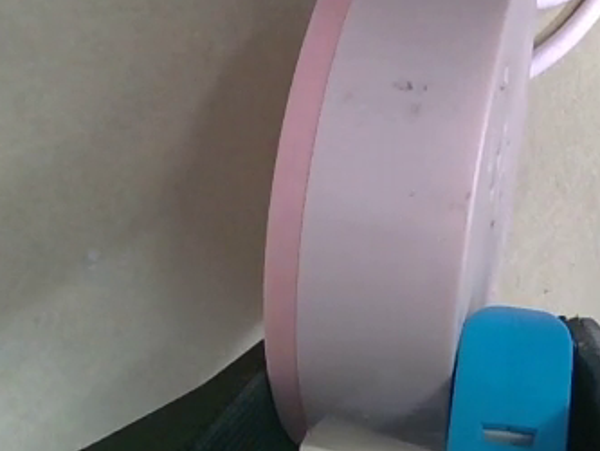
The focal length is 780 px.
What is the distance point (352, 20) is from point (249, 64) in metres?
0.07

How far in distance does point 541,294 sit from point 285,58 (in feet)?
0.41

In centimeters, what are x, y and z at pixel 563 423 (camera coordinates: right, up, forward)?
(3.5, -2.7, 10.0)

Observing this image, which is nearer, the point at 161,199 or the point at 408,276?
the point at 408,276

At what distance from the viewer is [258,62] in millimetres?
182

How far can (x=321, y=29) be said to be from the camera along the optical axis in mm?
114

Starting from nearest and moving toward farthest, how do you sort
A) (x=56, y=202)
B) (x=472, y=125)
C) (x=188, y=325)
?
1. (x=472, y=125)
2. (x=56, y=202)
3. (x=188, y=325)

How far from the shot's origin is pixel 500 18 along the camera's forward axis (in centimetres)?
11.1

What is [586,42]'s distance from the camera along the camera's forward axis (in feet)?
0.78

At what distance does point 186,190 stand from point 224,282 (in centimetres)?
2.5

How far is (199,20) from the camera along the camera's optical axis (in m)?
0.17

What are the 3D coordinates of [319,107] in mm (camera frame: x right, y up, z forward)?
(3, 16, 110)

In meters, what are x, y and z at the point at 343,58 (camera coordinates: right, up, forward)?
(0.006, 0.024, 0.111)

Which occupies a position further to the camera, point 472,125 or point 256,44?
point 256,44

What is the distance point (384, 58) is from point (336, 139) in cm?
1.4

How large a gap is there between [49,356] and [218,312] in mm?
37

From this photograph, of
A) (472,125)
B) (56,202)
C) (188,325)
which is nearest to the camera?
(472,125)

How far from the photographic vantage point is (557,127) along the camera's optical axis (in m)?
0.24

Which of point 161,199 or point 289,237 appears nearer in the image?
point 289,237

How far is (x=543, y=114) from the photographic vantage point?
23.3 centimetres

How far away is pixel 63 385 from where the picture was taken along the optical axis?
0.586ft

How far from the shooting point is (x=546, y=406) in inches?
3.98

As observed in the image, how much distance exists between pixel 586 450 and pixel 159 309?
10.7cm
